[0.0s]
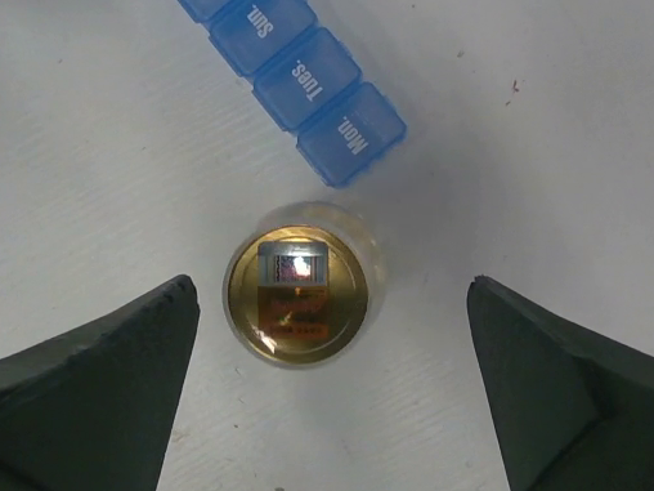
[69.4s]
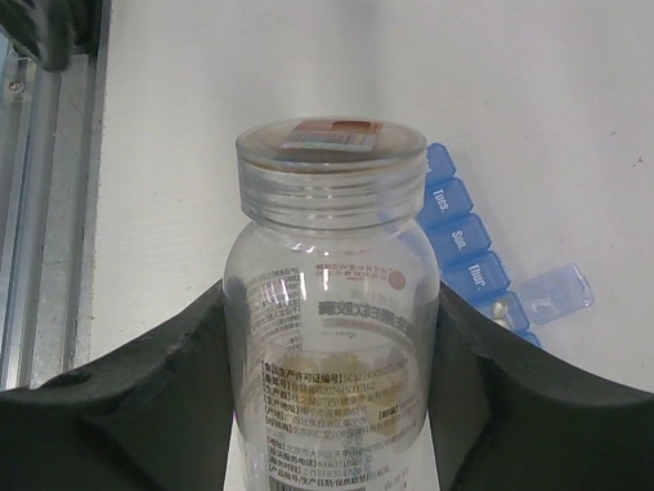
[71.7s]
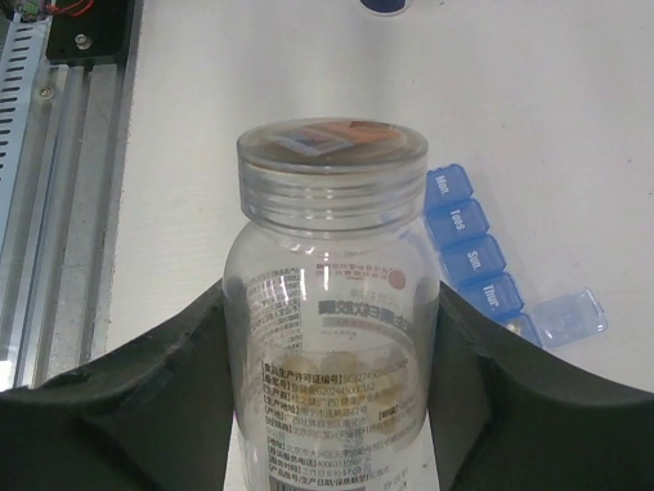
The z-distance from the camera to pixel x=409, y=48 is 424 millimeters.
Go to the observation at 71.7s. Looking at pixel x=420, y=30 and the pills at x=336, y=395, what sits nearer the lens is the pills at x=336, y=395.
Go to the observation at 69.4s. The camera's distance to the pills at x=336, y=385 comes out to 104 millimeters.
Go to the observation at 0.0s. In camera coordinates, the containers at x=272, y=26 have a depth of 197 millimeters.
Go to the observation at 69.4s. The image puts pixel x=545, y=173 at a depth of 366 millimeters.
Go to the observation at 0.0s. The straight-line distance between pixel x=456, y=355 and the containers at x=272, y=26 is 159 millimeters.
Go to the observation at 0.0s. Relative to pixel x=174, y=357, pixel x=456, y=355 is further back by 92 millimeters.
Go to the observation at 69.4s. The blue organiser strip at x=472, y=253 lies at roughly 328 millimeters from the camera.
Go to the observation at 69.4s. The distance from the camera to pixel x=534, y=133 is 377 millimeters.
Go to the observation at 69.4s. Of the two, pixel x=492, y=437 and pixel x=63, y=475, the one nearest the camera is pixel x=63, y=475.
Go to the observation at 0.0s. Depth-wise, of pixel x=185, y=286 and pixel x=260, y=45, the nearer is pixel x=185, y=286.
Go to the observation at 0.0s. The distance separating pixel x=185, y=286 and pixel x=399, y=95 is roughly 130 millimeters.
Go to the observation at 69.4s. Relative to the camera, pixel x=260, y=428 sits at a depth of 115 millimeters.
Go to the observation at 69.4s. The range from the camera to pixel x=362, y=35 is 413 millimeters.
